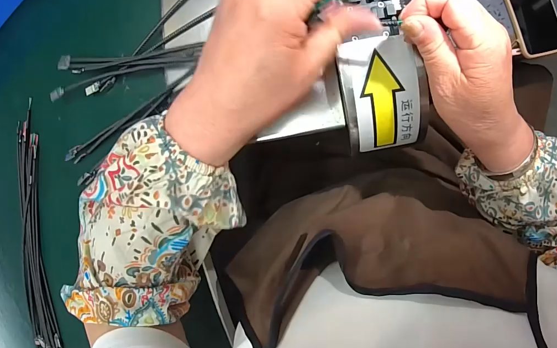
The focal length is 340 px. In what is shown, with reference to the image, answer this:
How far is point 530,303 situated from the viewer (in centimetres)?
15.5

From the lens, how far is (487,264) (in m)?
0.191

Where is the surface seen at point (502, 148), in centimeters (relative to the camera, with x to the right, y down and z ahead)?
(15.0, -1.4, 19.3)

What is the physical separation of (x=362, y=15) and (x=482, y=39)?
0.236 ft

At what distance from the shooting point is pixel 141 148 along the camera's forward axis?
0.189 m

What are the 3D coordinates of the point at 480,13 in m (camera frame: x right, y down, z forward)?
(0.114, -0.092, 0.155)

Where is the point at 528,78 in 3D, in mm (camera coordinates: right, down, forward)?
(425, -157, 451)

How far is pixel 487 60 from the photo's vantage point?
15.9 centimetres

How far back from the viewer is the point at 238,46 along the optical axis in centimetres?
15.8

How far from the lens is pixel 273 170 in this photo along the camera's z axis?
55.6 centimetres

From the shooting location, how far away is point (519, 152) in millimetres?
195

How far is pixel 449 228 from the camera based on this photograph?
238 mm

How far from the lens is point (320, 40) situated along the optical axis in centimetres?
17.1
